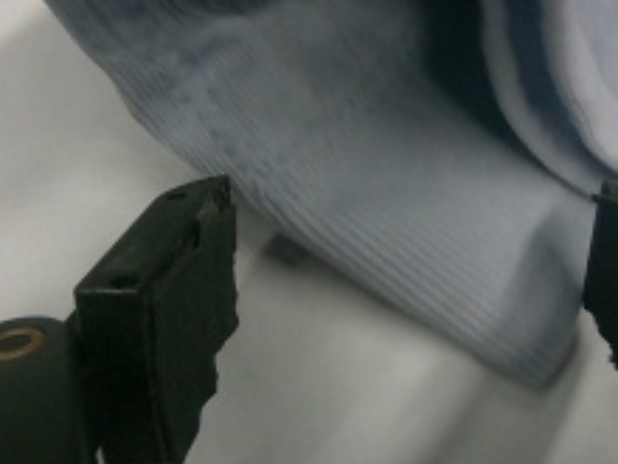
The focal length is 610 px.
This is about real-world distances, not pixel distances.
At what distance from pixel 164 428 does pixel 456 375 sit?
5.1 centimetres

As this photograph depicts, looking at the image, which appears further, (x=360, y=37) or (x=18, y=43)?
(x=18, y=43)

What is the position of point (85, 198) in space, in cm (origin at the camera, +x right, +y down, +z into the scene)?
(-4.2, -0.7, 11.9)

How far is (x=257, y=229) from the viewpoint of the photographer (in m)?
0.10

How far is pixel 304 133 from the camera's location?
3.95 inches

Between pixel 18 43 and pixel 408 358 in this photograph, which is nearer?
pixel 408 358

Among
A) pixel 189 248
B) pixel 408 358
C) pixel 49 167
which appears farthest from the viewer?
pixel 49 167

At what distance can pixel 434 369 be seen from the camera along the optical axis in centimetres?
10.1

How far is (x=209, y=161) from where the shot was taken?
0.10m

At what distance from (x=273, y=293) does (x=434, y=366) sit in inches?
1.15

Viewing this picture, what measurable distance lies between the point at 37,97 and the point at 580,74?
0.344ft

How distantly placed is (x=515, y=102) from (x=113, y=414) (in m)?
0.07

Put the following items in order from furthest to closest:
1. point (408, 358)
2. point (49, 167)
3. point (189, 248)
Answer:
point (49, 167), point (408, 358), point (189, 248)

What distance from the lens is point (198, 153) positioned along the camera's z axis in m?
0.10

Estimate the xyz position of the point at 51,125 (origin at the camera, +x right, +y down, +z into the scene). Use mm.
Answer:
(-51, -22, 125)

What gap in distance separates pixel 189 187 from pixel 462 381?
2.10 inches

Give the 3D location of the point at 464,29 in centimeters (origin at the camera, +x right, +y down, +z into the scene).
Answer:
(2.9, -3.7, 10.9)

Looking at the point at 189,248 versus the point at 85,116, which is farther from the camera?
the point at 85,116

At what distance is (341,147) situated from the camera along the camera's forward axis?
10.1cm

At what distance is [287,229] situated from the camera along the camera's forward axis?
0.10 metres

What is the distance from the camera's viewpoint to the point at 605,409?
10.1cm

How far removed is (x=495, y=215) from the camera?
100 millimetres
